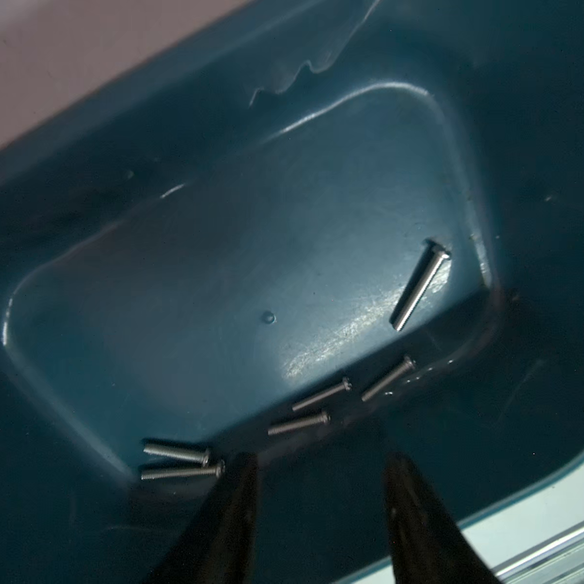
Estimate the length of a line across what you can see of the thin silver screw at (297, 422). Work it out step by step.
Actual span ≈ 3.4 cm
Edge pixels: (268, 429), (329, 416)
Span in the image = √((329 − 268)² + (429 − 416)²) = 62 px
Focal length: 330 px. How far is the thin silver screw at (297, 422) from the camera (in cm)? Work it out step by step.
Distance = focal length × actual span ÷ span in the image = 330 × 3.4 ÷ 62 = 18.1 cm
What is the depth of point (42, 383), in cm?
15.5
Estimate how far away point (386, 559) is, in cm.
13.0
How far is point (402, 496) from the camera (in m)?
0.077
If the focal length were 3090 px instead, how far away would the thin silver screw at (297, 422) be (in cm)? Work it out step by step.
Distance = focal length × actual span ÷ span in the image = 3090 × 3.4 ÷ 62 = 169.5 cm
